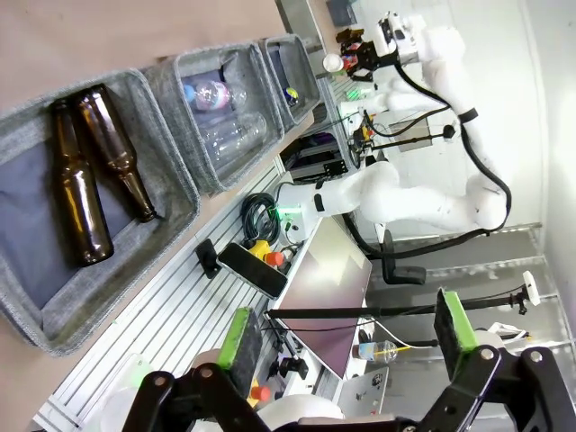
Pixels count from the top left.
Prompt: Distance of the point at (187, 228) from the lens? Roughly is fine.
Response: Estimated at 41 centimetres.

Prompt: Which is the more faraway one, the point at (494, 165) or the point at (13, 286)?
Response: My answer is the point at (494, 165).

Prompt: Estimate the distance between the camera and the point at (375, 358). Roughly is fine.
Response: Maybe 135 centimetres.

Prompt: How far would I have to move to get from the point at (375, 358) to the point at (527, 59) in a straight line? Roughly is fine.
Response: ~292 centimetres

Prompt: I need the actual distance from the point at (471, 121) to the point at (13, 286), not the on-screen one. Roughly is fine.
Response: They're about 93 centimetres apart.

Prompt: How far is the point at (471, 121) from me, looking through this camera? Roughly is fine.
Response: I'd say 70 centimetres.

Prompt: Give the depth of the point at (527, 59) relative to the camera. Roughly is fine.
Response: 217 centimetres.

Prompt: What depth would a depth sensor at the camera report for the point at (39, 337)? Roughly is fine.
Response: Depth: 22 centimetres.

